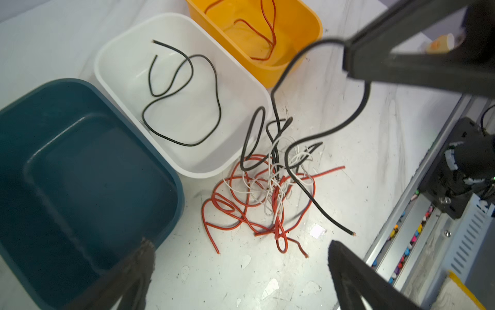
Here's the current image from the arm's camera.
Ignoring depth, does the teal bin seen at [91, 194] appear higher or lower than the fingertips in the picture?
higher
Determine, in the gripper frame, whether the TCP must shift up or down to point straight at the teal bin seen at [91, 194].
down
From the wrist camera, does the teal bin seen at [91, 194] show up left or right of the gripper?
left
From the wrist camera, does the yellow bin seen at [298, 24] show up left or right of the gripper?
right
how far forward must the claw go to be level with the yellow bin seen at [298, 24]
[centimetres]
about 34.2 cm
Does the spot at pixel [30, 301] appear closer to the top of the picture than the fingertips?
no
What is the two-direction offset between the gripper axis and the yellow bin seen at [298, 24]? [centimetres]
11.2 cm right, 14.4 cm up
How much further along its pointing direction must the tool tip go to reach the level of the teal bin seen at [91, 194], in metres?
about 0.138 m
